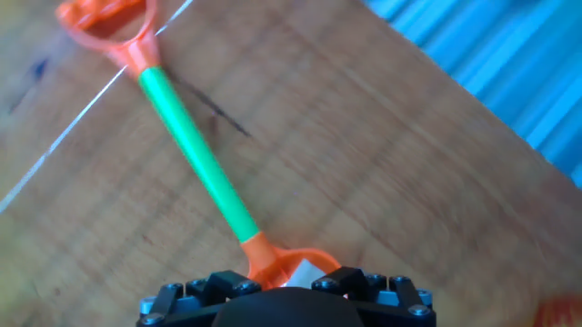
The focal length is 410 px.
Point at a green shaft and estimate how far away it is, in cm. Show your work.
Location: (155, 83)
Endpoints: (146, 70), (251, 236)
Span in pixels = sqrt((251 - 146)**2 + (236 - 70)**2) = 196 px
True span ~ 16.9 cm
Depth = focal length * true span / span in pixels = 410 * 16.9 / 196 = 35.4 cm
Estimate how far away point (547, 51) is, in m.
0.403
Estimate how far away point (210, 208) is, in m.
0.370
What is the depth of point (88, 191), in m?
0.363
